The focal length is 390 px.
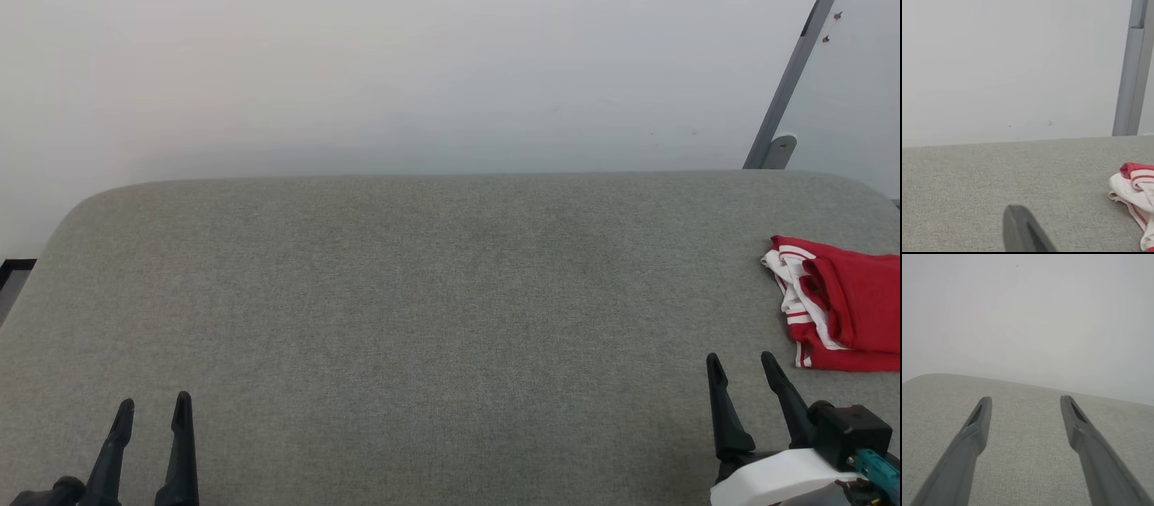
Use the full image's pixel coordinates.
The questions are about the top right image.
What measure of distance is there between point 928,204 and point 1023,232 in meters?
0.253

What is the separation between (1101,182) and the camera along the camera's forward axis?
39.3 centimetres

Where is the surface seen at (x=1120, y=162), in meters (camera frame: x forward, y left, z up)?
(0.440, -0.091, -0.039)

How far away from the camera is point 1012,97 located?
66.0 cm

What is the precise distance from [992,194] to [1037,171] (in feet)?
0.227

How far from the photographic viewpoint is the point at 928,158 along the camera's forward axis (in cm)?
43.7

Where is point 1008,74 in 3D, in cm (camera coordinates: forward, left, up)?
(64.5, 3.3, 8.1)

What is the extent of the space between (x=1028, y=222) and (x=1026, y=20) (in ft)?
1.802

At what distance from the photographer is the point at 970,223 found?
1.018 ft

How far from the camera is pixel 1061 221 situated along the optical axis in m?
0.324

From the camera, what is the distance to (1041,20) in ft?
2.053

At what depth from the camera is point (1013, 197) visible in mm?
353

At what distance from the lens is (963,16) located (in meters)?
0.597

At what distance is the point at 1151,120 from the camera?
0.792 m

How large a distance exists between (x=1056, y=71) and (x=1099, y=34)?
77mm

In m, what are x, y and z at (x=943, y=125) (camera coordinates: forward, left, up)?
(0.651, 0.140, 0.003)
